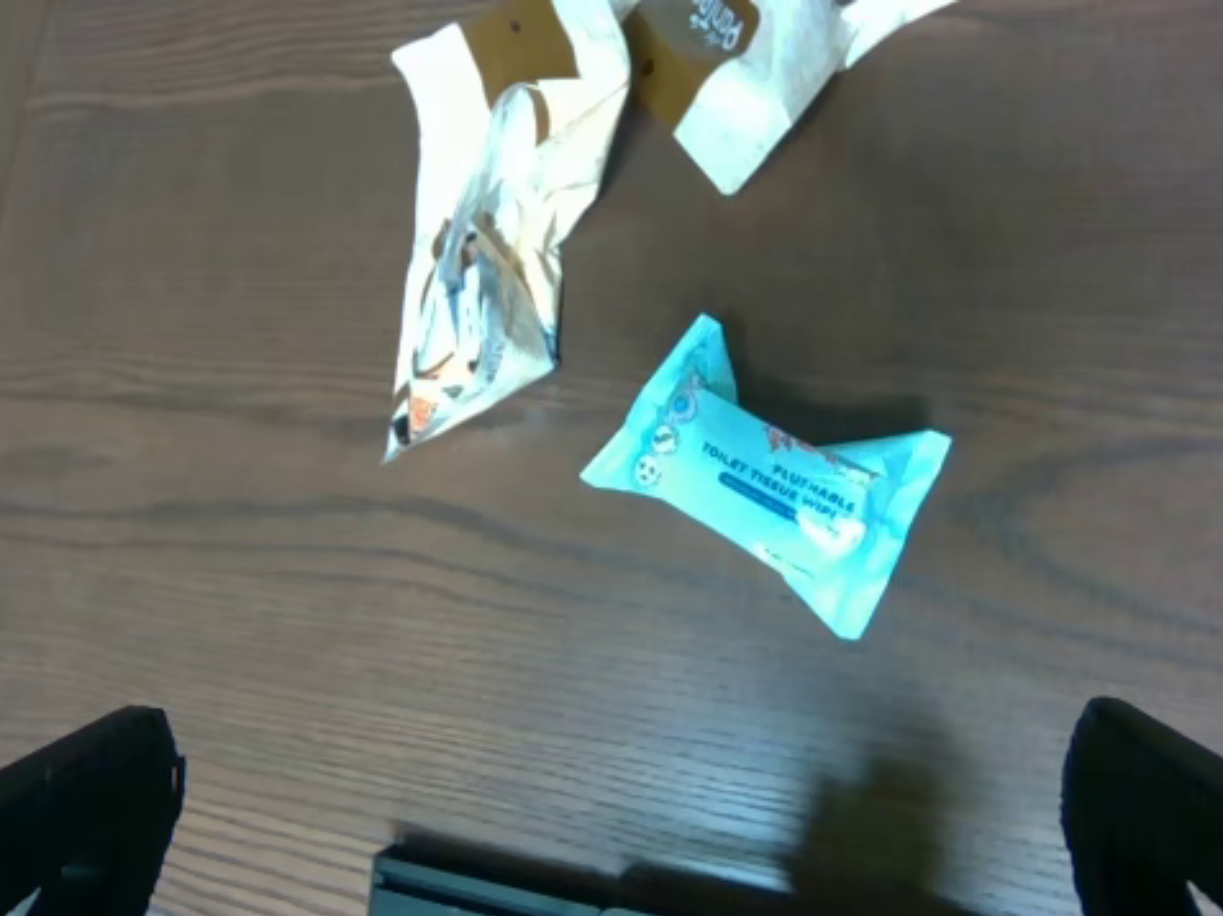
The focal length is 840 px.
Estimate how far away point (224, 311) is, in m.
0.467
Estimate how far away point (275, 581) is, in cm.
42.6
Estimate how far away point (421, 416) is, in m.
0.382
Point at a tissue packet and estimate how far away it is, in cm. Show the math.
Location: (811, 504)
Edges: (647, 388), (904, 543)
Size in the image = √((904 - 647)² + (543 - 388)²) = 300 px
Physical size ≈ 11.7 cm
Depth = focal length × physical size / size in the image = 840 × 11.7 / 300 = 32.8 cm
